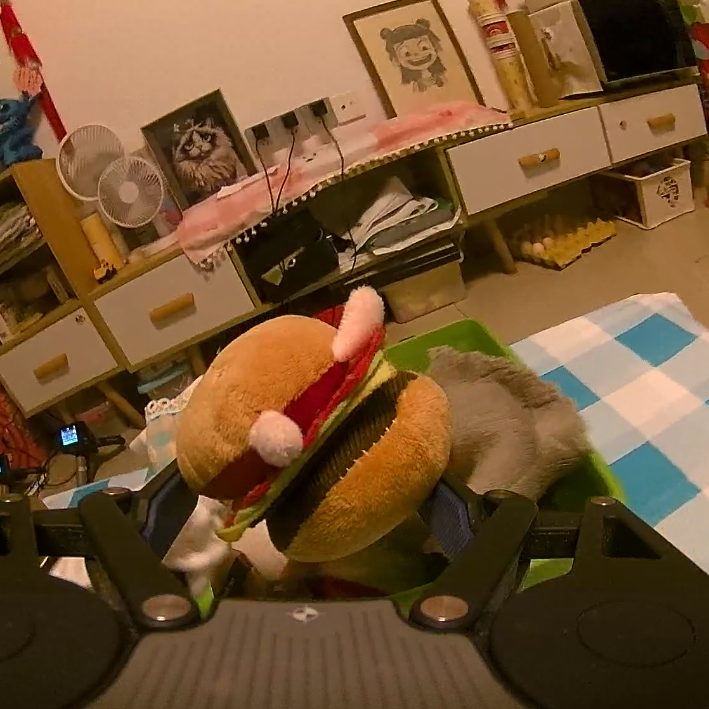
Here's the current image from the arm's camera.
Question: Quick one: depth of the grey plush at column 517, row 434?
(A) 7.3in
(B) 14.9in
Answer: A

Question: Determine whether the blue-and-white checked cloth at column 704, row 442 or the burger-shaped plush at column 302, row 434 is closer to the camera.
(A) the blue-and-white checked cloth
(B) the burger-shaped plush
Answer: B

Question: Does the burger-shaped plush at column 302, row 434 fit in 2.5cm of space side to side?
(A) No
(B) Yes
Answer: A

